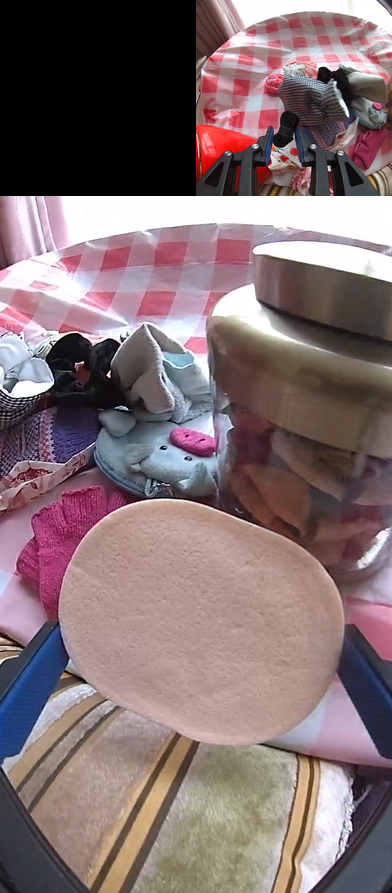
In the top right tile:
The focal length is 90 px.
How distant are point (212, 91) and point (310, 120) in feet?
0.930

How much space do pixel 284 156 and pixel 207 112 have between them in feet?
0.889

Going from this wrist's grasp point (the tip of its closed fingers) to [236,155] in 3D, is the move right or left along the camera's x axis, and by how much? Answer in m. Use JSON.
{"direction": "left", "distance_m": 0.033}

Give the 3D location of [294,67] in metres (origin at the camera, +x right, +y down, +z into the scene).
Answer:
(0.003, -0.072, 0.211)

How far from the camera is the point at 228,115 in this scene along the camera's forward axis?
234 mm

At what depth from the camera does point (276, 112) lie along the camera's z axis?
24.2 cm

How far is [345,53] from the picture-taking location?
1.049 feet

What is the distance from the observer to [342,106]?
100 mm

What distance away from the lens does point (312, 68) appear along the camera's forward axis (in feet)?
0.709

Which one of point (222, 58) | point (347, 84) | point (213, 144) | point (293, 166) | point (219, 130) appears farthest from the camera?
point (222, 58)

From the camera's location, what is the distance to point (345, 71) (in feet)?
0.598

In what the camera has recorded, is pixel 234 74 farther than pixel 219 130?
Yes

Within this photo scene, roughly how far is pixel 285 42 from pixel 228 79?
284 millimetres

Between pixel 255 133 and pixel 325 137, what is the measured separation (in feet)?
0.574

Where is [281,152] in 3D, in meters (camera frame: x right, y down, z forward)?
(-0.021, 0.103, 0.152)

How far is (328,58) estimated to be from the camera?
32.0 cm

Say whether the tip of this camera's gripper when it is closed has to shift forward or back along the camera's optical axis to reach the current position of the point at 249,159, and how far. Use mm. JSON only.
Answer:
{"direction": "back", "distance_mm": 75}

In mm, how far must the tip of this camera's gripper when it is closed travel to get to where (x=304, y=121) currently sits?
47

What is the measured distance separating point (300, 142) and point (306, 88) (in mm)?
78

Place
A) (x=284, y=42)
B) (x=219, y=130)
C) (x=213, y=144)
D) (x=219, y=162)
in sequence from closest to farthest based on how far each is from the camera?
(x=219, y=162) → (x=213, y=144) → (x=219, y=130) → (x=284, y=42)

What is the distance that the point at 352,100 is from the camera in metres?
0.184

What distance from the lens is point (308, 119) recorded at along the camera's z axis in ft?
0.499

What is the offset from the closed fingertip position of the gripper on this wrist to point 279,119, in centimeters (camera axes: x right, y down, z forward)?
(-2.2, 1.2, 10.3)

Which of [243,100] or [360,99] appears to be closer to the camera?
[360,99]

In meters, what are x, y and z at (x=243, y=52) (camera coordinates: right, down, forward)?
(-0.184, -0.179, 0.283)

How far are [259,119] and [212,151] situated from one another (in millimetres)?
178

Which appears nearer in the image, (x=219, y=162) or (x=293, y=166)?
(x=219, y=162)
